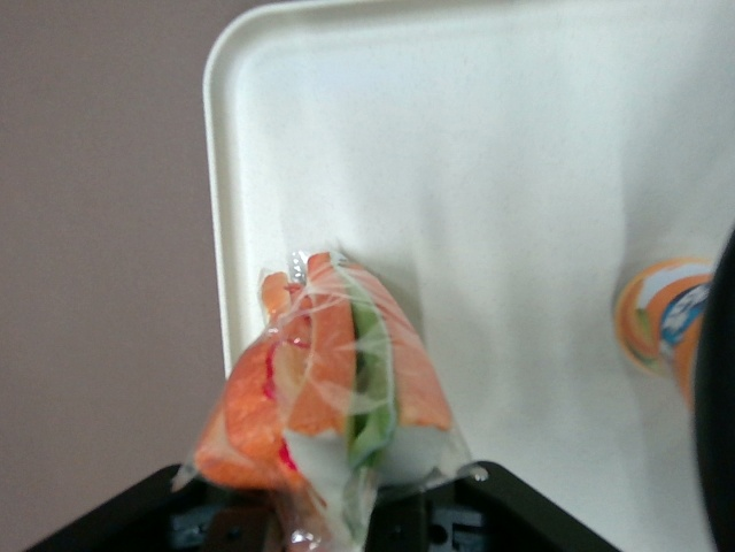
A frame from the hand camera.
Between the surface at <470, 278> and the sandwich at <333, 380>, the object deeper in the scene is the surface at <470, 278>.
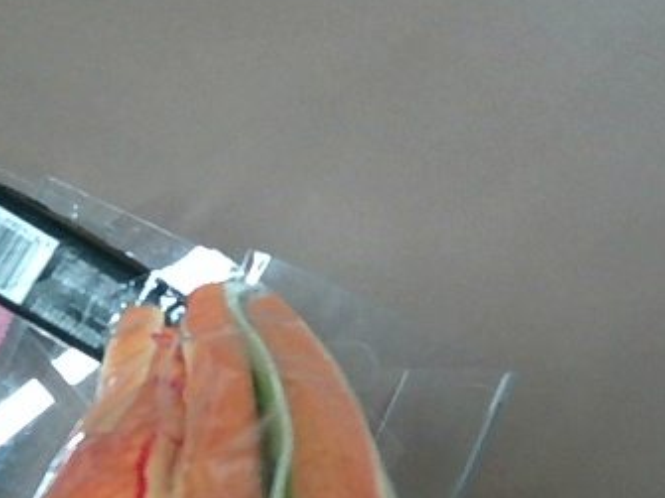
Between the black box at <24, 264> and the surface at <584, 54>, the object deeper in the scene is the surface at <584, 54>.
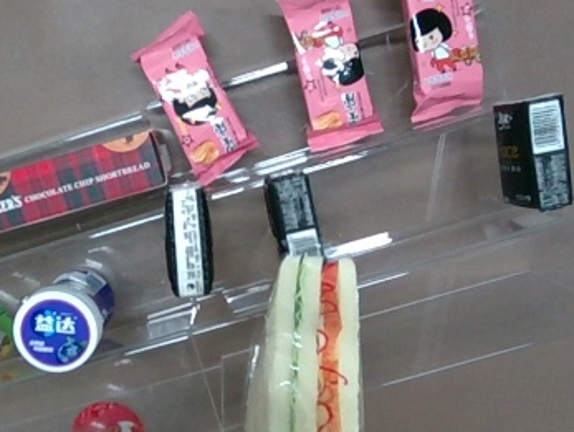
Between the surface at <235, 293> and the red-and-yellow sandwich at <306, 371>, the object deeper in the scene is the surface at <235, 293>.
